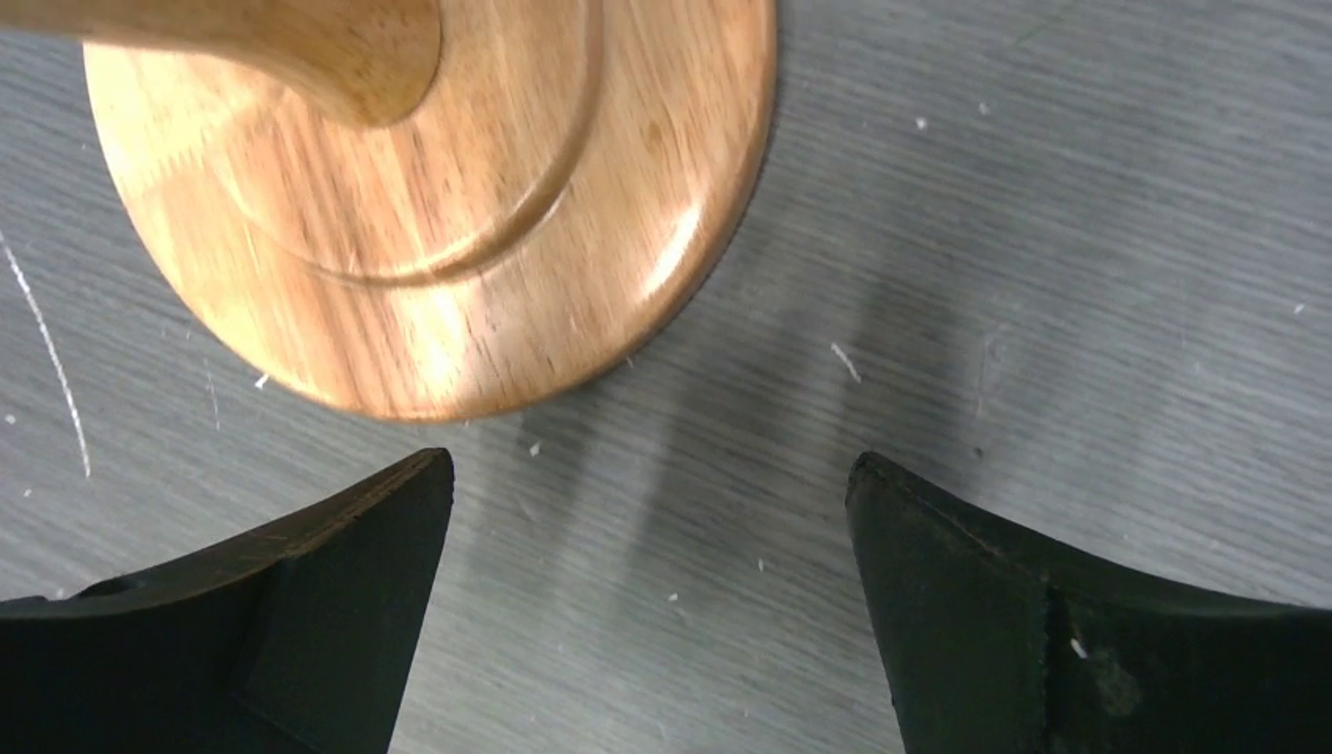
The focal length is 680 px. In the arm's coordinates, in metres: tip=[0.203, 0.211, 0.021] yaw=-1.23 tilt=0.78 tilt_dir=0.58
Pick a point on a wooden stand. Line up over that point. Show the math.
Wooden stand: pixel (432, 179)
Going straight down, the gripper lands at: (656, 455)
Gap right in the picture ≈ -0.038 m
Gap up in the picture ≈ 0.060 m
Picture right, in the arm's axes = (cos(yaw), sin(yaw)) = (cos(-1.23), sin(-1.23)) = (0.334, -0.942)
Picture up, in the arm's axes = (-sin(yaw), cos(yaw)) = (0.942, 0.334)
Move = gap right × picture right + gap up × picture up = -0.038 × (0.334, -0.942) + 0.060 × (0.942, 0.334) = (0.044, 0.056) m
Target = tip + move = (0.203, 0.211) + (0.044, 0.056) = (0.247, 0.267) m
Distance to move = √(0.044² + 0.056²) = 0.071 m
Already lined up (within 0.02 m)? 0.071 ≥ 0.02, so no
